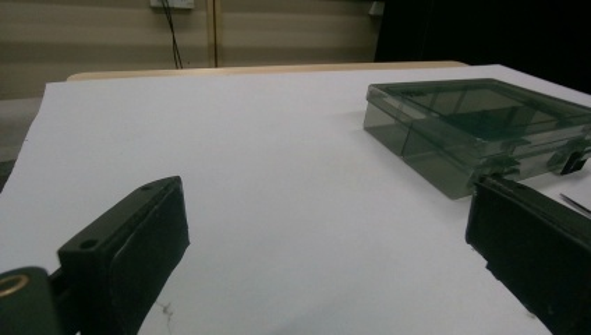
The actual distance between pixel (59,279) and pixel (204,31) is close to 1.560m.
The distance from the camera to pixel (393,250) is 0.189m.
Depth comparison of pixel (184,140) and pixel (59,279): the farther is pixel (184,140).
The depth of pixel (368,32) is 1.928m.
